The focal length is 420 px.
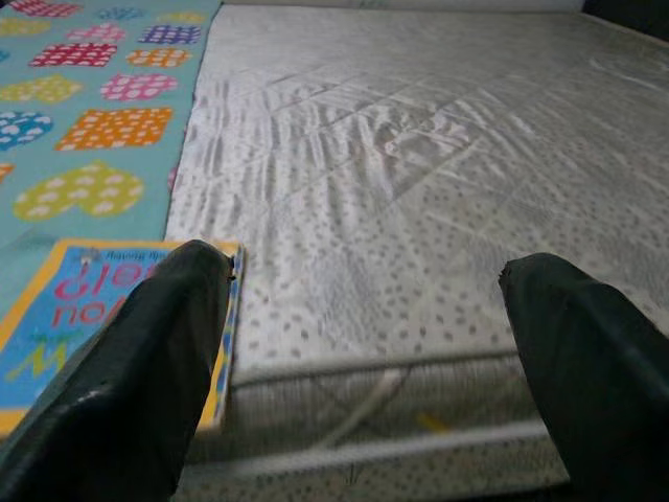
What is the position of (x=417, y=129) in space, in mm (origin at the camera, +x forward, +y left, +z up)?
(647, -125, 180)

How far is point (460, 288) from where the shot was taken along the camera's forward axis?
0.380 meters

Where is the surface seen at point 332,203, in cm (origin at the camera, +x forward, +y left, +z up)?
(47.8, 0.3, 4.9)

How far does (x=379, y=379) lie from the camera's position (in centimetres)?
31.1

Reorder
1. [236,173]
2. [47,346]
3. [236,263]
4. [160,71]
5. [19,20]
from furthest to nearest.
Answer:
[19,20]
[160,71]
[236,173]
[236,263]
[47,346]

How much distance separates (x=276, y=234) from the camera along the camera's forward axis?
0.430 m

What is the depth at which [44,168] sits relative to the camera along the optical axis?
0.508m

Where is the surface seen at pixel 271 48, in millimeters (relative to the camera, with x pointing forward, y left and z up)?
(944, 142, 442)

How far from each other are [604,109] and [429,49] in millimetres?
419

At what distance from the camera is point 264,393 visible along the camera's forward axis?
0.300 meters

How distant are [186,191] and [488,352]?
359 mm

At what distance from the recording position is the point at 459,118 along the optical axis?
0.688m

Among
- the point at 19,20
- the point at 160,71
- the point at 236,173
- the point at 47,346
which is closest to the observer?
the point at 47,346

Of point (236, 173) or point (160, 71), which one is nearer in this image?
point (236, 173)

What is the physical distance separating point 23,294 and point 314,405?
0.804 ft

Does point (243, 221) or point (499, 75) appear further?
point (499, 75)

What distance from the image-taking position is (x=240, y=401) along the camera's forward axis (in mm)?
297

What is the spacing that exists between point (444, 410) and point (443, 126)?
46.7 centimetres

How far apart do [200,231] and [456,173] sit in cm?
32.3

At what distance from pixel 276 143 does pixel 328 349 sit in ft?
1.164

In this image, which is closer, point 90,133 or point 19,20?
point 90,133

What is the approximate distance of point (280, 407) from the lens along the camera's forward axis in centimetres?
30.2

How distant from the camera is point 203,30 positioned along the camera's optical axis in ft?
3.345
